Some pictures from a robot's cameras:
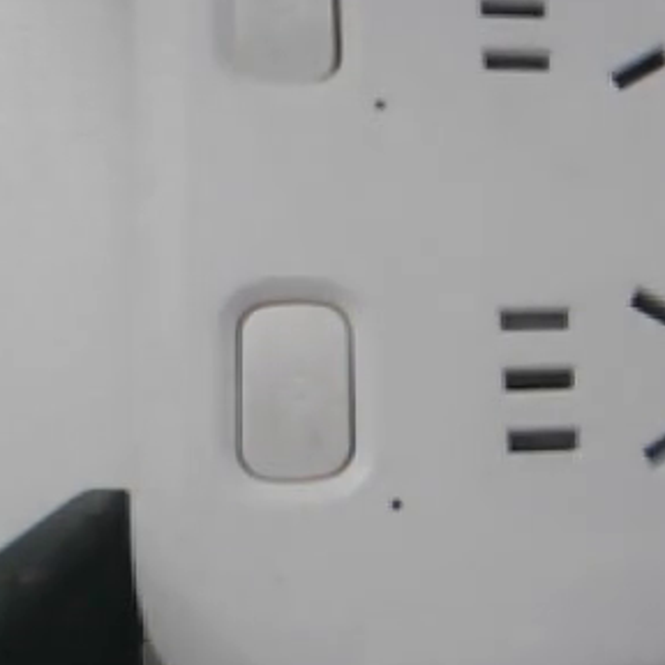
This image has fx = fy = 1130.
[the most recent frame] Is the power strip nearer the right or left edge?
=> right
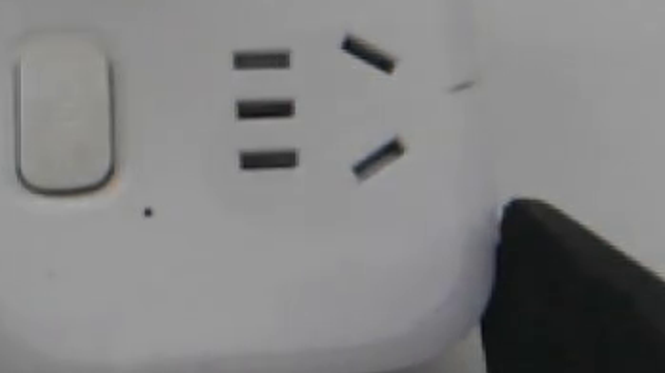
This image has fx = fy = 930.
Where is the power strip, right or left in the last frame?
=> left
